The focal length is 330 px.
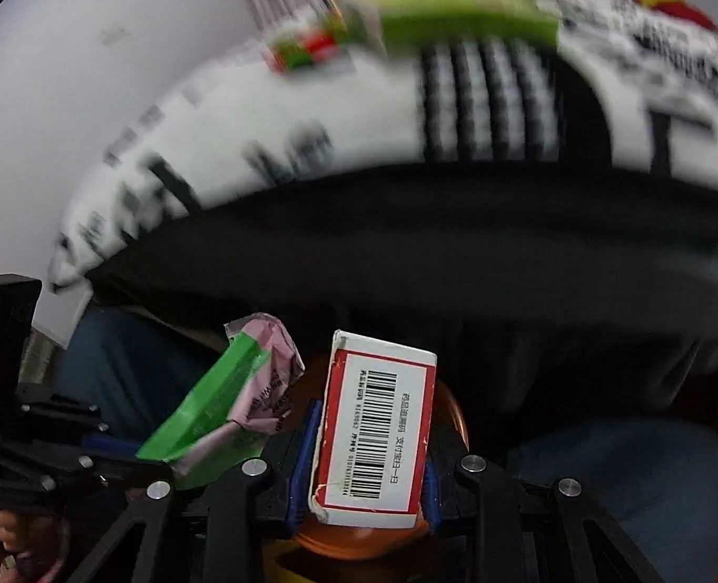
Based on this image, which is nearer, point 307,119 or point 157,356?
point 307,119

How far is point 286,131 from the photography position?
0.177 m

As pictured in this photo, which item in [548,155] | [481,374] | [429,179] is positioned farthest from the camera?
[481,374]

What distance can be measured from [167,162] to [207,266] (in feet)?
0.331

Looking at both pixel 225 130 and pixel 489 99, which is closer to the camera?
pixel 489 99

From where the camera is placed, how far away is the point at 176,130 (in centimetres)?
22.0

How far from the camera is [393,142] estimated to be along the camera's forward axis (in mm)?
153

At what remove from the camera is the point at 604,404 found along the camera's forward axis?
237 mm

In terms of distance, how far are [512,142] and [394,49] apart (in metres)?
0.108

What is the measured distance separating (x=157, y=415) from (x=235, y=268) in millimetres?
186

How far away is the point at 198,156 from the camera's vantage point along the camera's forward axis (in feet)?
0.659

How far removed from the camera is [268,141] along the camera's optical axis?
0.181 metres

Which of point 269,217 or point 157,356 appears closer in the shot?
point 269,217

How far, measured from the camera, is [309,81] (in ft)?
0.593

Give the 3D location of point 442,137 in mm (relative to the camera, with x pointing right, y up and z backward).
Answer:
(41, 78, -144)

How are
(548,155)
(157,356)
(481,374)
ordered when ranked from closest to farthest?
(548,155) < (481,374) < (157,356)

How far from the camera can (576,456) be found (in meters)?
0.167

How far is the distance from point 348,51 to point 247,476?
24.7 centimetres

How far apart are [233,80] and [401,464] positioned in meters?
0.299

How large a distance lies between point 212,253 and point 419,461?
230 mm

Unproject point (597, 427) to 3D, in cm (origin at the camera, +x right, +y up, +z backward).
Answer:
(17.7, -9.5, -17.6)

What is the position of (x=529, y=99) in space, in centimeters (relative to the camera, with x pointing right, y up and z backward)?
(8.6, 10.2, -12.8)

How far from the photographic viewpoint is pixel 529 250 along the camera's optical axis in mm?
169
